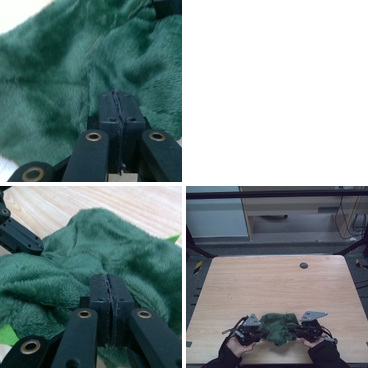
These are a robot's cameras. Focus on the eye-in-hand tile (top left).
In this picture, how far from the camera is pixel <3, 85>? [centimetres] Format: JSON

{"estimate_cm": 9.8}

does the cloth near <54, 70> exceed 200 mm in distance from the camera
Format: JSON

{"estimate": false}

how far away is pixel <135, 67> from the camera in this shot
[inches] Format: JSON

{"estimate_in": 5.0}

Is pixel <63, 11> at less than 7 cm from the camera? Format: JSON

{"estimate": false}

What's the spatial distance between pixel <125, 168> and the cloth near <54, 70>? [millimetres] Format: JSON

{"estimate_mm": 76}

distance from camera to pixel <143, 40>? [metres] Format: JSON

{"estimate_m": 0.137}

